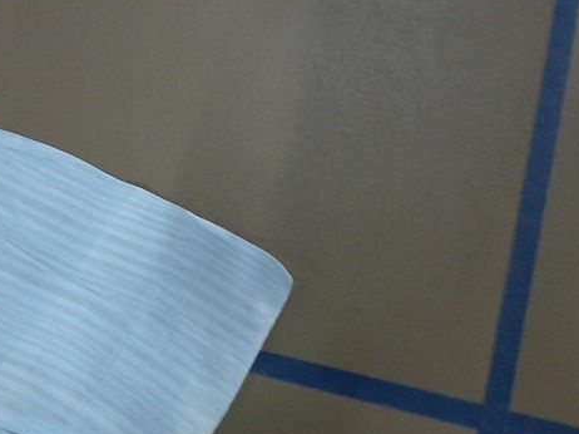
The segment joining the surface at <453, 379> and the surface at <206, 321> has a length of 10 cm.
The distance from the surface at <5, 264> to the surface at <499, 267> is 21 cm.
The surface at <367, 122> and the surface at <404, 250> are 6 cm apart.
Measured from the camera, the surface at <453, 379> is 23 cm away.
The distance between the lens and the surface at <302, 379> is 24 cm.
The camera sees the surface at <404, 250> at a depth of 24 cm.
